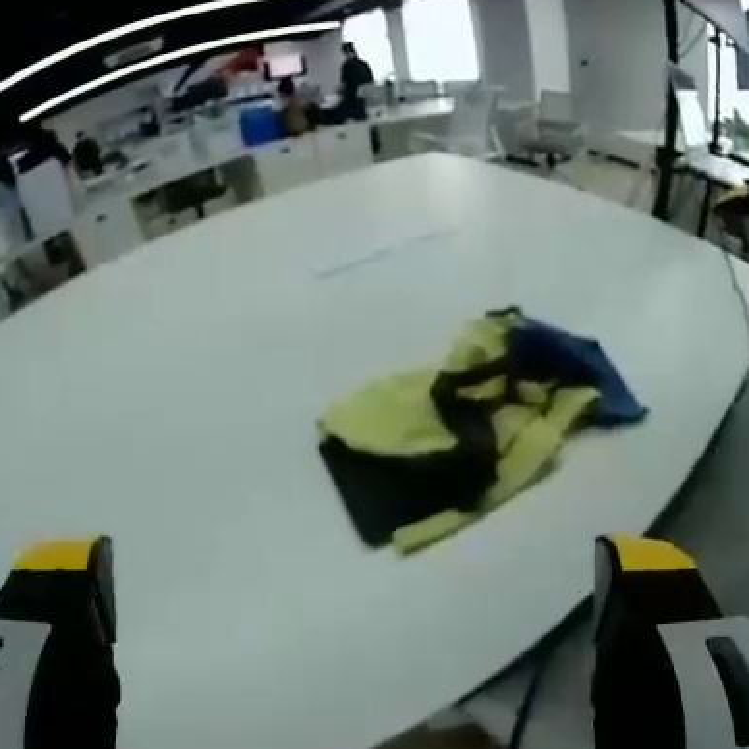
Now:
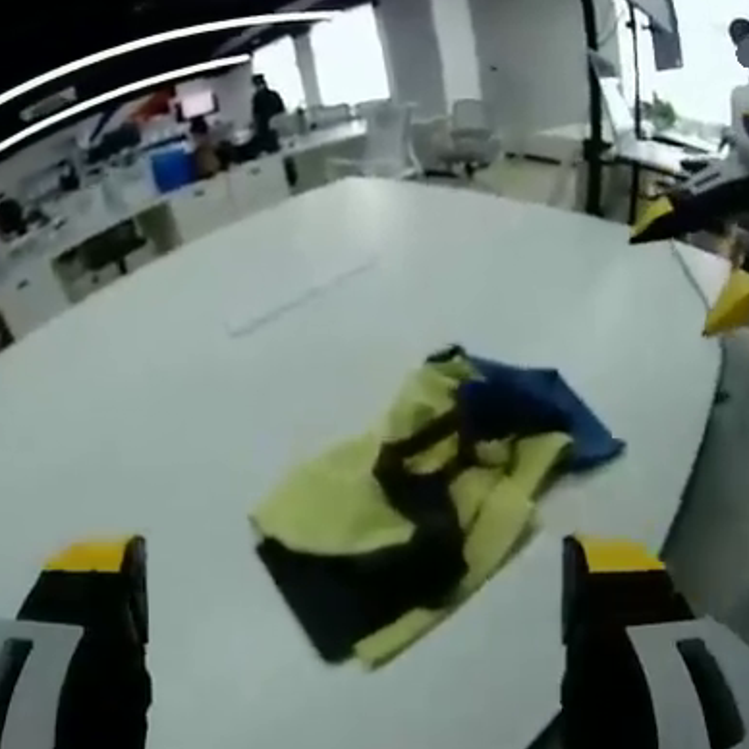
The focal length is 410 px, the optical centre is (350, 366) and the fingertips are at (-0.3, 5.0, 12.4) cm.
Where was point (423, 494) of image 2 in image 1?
[469, 415]
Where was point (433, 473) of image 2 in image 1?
[479, 400]
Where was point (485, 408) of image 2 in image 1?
[530, 356]
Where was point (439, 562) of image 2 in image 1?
[474, 475]
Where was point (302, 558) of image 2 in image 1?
[358, 456]
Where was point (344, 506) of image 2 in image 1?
[401, 417]
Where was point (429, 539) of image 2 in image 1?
[468, 454]
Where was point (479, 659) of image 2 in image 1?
[498, 562]
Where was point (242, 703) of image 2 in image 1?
[283, 576]
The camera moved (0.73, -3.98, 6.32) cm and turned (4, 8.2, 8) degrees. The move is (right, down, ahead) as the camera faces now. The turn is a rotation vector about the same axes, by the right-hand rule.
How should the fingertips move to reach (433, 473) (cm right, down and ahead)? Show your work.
Match in image 1: (479, 400)
Lens distortion: small
Without the rotation = (479, 400) rotated by (-4, -8.2, -8) degrees = (423, 413)
Disparity in y = 413 - 473 = -60 px
Pixels from centre = 413 - 366 = 47 px
Depth = (focal length * move down - pixels from centre * move ahead) / disparity = (410 * (-3.98) - 47 * 6.32) / (-60) = (-1631.8 - 297.04) / (-60) = -1928.84 / (-60) = 32.1 cm
Right of the camera ~ 6.7 cm
Down from the camera ~ 8.8 cm
Offset = (right, down, depth) - fingertips = (6.7, 8.8, 32.1) - (-0.3, 5.0, 12.4) = (7.0, 3.8, 19.7) cm
Between the fingers? no
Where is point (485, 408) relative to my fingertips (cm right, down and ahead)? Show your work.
Match in image 1: (530, 356)
Lens distortion: too large to triangulate
Depth ~ 31.1 cm
Right of the camera ~ 10.7 cm
Down from the camera ~ 3.3 cm
Offset = (right, down, depth) - fingertips = (10.7, 3.3, 31.1) - (-0.3, 5.0, 12.4) = (11.0, -1.7, 18.7) cm
Between the fingers? no
